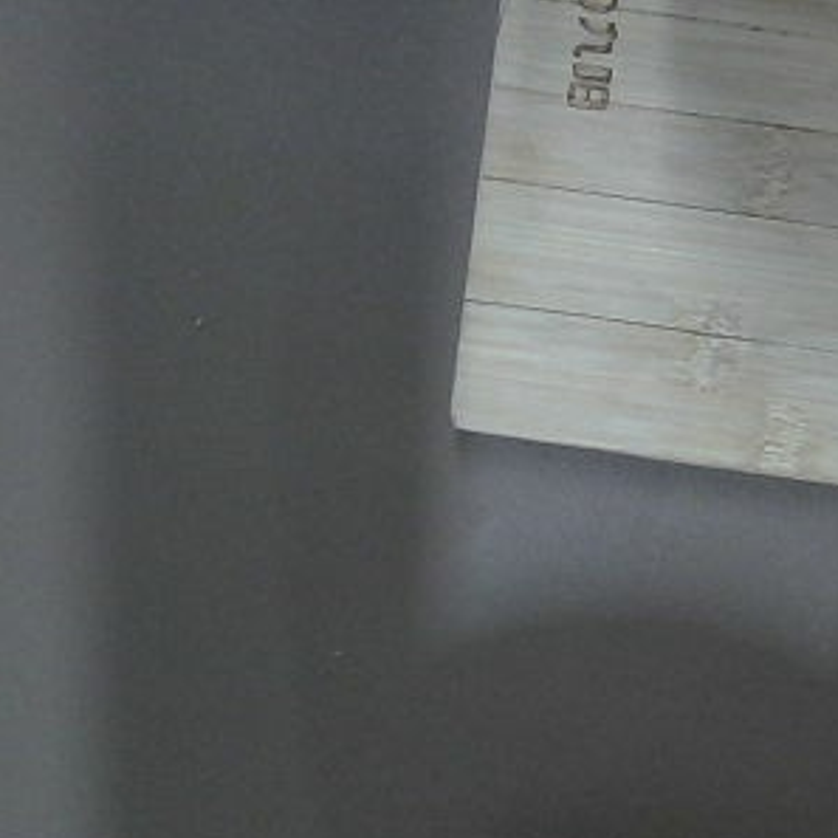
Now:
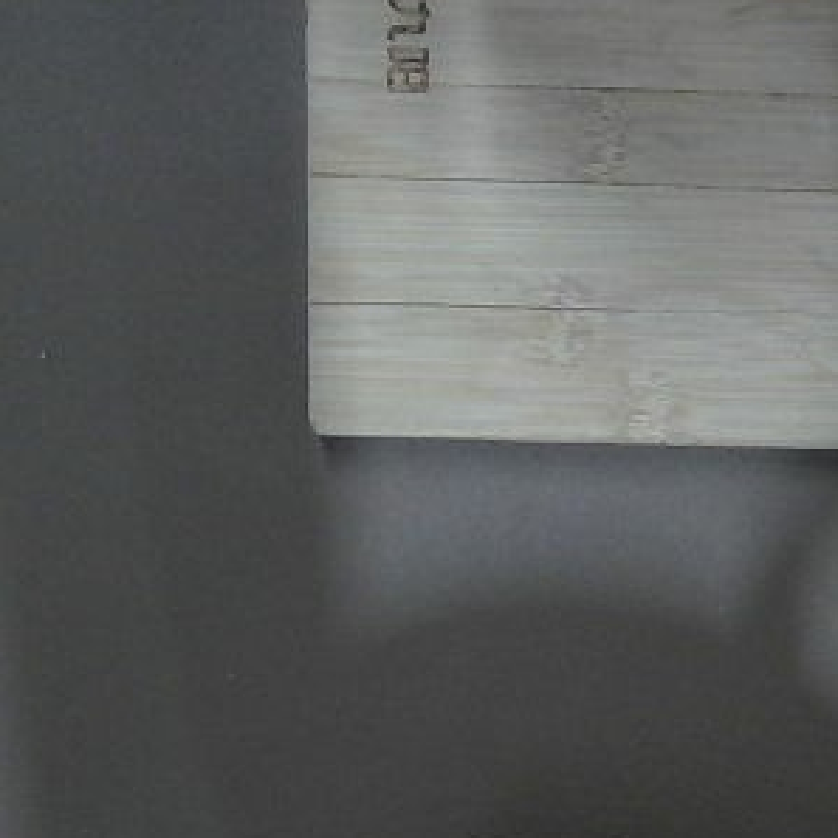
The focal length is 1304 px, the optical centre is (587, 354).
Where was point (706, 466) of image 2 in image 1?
[828, 505]
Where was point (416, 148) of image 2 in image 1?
[587, 162]
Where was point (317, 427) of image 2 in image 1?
[457, 421]
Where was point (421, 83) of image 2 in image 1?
[601, 101]
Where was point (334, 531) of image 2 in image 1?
[456, 524]
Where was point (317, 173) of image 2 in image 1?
[489, 176]
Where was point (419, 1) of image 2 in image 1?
[608, 22]
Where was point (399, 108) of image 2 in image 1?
[576, 123]
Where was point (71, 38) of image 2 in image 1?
[268, 20]
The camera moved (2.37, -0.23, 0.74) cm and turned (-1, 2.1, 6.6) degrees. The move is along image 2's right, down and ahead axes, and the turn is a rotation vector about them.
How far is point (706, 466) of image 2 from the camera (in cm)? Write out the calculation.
Same point in image 1: (828, 505)
Lens distortion: small
Corrected for the turn = (828, 505) rotated by (1, -2.1, -6.6) degrees = (793, 455)
Parallax in x = 793 - 706 = 87 px
Pixels from centre = 793 - 587 = 206 px
Depth = (focal length * move right - pixels from centre * move ahead) / parallax = (1304 * 2.37 - 206 * 0.74) / 87 = (3090.48 - 152.44) / 87 = 2938.04 / 87 = 33.8 cm
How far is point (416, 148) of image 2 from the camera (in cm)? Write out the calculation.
Same point in image 1: (587, 162)
Lens distortion: small
Corrected for the turn = (587, 162) rotated by (1, -2.1, -6.6) degrees = (516, 143)
Parallax in x = 516 - 416 = 100 px
Pixels from centre = 516 - 587 = -71 px
Depth = (focal length * move right - pixels from centre * move ahead) / parallax = (1304 * 2.37 - (-71) * 0.74) / 100 = (3090.48 - (-52.54)) / 100 = 3143.02 / 100 = 31.4 cm
